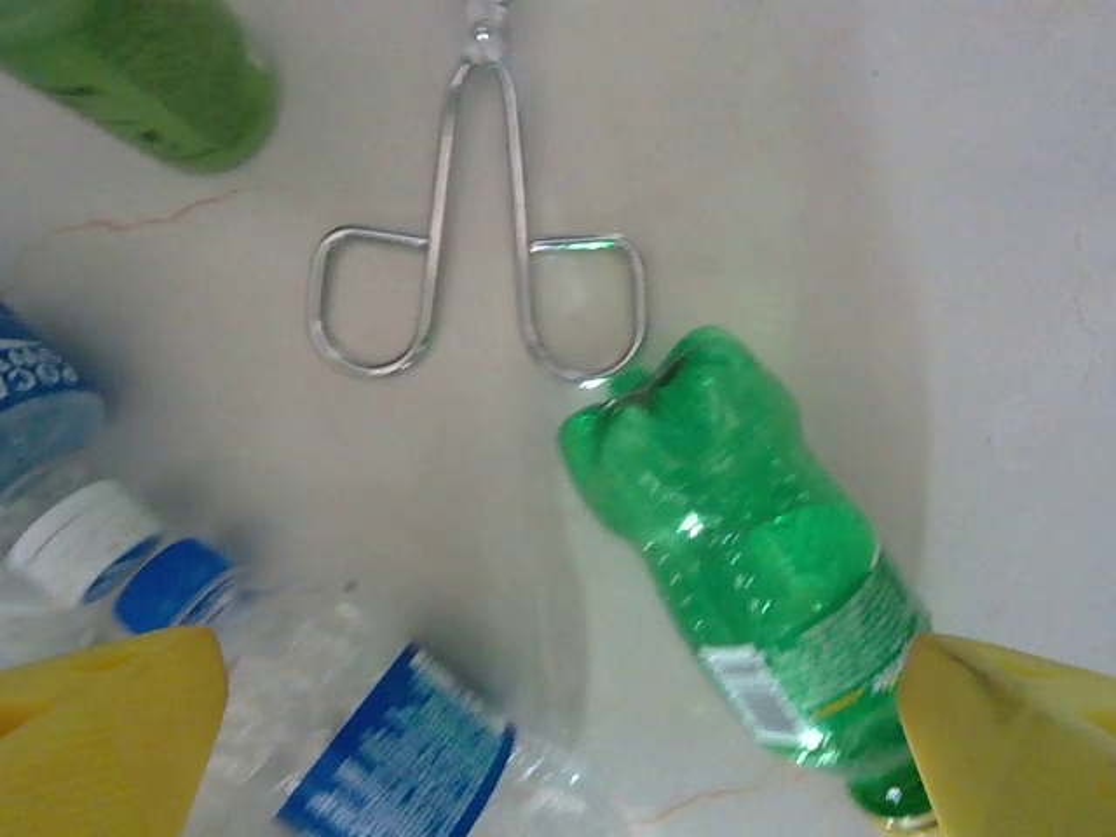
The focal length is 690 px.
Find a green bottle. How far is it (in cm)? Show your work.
Pixel: (750, 558)
Opposite edges: (698, 655), (874, 530)
Apparent span = √((874 - 698)² + (655 - 530)²) = 216 px
Real span ≈ 5.6 cm
Depth = focal length × real span / apparent span = 690 × 5.6 / 216 = 17.9 cm
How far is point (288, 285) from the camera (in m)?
0.218
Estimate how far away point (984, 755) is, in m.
0.078
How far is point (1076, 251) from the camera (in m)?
0.219
